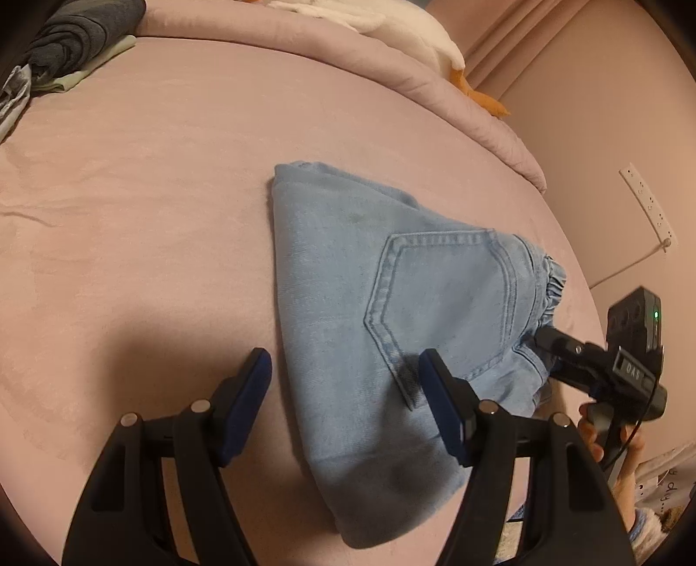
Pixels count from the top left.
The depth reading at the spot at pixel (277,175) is 15 centimetres.
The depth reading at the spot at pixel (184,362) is 10 centimetres.
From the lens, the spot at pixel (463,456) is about 6 centimetres away.
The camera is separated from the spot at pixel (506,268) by 15 centimetres.
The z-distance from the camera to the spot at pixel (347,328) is 12 centimetres.
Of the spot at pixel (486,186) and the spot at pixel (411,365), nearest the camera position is the spot at pixel (411,365).
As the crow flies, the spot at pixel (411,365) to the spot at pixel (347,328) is 4 centimetres.
